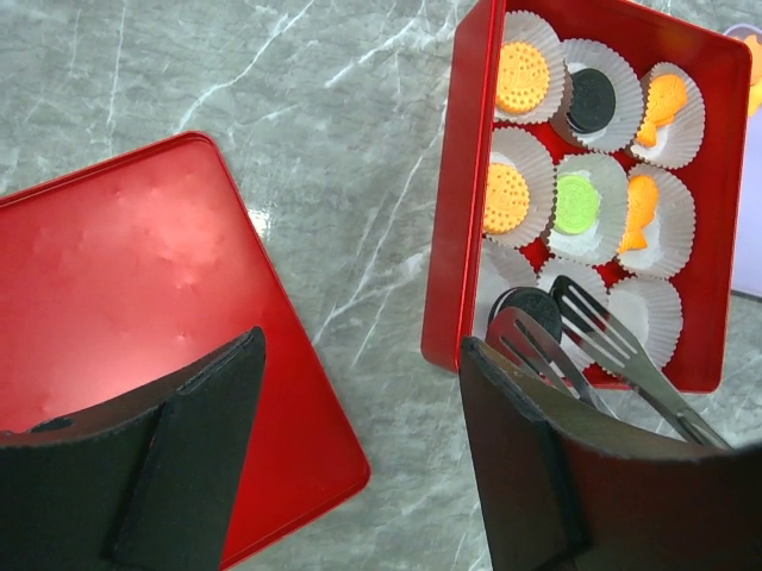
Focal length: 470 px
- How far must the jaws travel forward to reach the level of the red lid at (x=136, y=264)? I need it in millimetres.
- 100 millimetres
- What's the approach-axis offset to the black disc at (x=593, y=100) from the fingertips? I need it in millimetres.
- 244 millimetres
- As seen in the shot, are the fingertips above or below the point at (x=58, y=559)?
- Above
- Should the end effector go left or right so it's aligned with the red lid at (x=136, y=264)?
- Left
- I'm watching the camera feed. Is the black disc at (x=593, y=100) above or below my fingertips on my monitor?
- Above
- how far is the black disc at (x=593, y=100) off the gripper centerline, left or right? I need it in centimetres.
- 16.0 centimetres to the right
